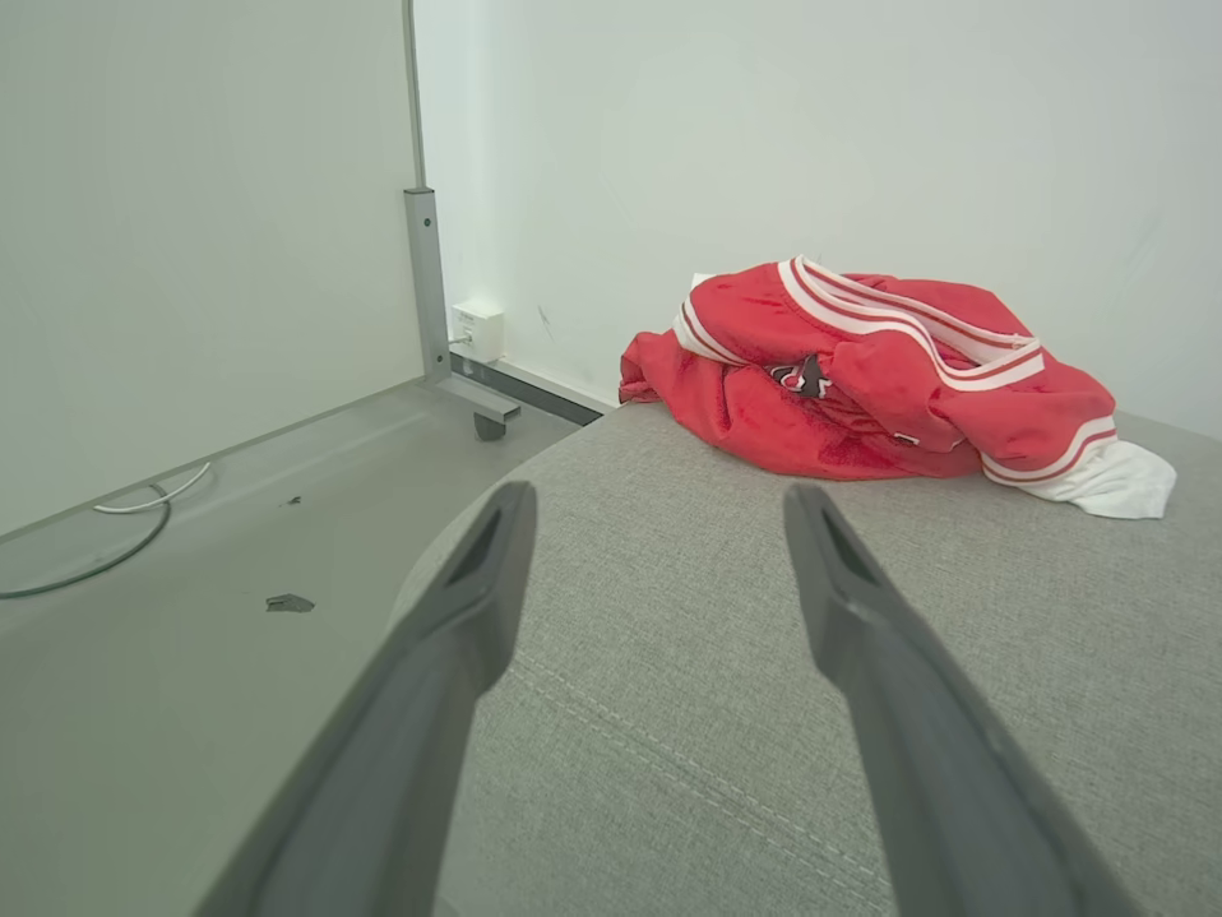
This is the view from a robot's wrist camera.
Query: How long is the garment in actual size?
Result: 12.1 inches
